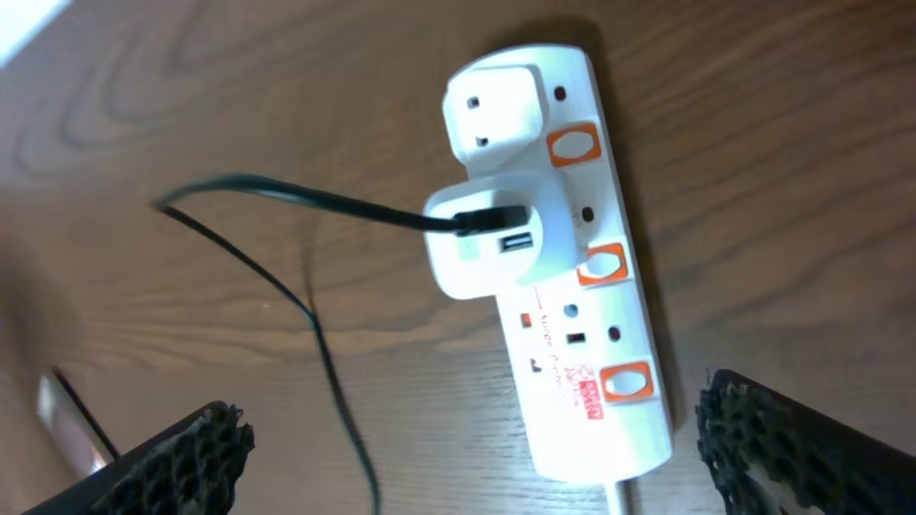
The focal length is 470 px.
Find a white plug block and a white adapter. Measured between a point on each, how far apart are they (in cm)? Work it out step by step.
White plug block: at (494, 262), depth: about 19.3 cm
White adapter: at (525, 126), depth: about 20.5 cm
Offset in the image plane: about 6.2 cm
Depth offset = 20.5 - 19.3 = 1.2 cm
Total distance = sqrt(offset in the image plane^2 + depth offset^2) = sqrt(6.2^2 + 1.2^2) = 6.3 cm
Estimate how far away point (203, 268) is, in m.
0.376
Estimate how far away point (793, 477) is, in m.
0.068
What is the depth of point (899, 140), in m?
0.171
